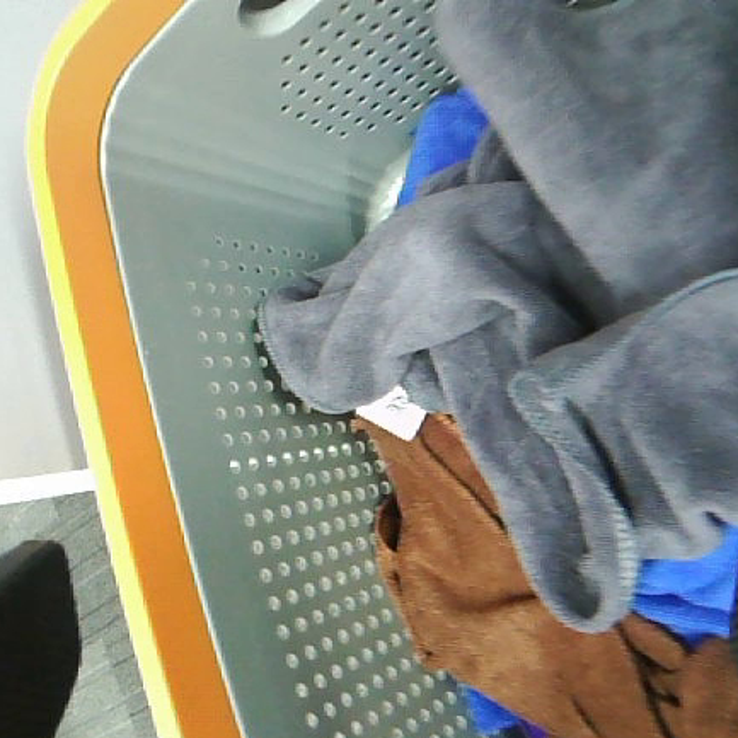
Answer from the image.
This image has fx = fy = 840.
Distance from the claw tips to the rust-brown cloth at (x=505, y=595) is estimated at 9.0 inches.
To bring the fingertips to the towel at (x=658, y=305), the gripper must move 3.1 inches to the right, 0.1 inches up and 5.4 inches forward.
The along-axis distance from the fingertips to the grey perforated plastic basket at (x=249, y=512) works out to 6.8 inches.
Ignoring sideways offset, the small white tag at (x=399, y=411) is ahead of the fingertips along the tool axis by 8.2 inches.
